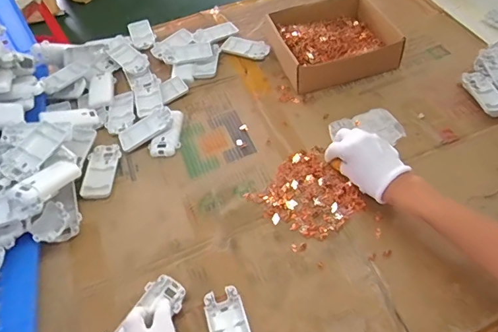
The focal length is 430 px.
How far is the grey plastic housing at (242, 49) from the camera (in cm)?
87.1
